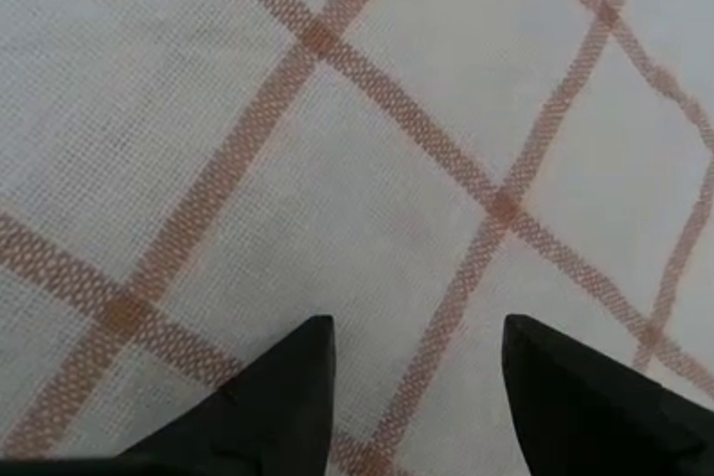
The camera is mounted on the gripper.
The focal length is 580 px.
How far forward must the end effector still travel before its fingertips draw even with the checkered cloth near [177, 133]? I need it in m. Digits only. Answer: 0.015
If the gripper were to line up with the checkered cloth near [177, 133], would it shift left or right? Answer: left
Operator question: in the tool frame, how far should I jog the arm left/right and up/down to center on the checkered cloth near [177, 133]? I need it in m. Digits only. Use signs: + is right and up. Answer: [-0.047, 0.038]
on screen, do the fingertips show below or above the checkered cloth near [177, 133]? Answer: below
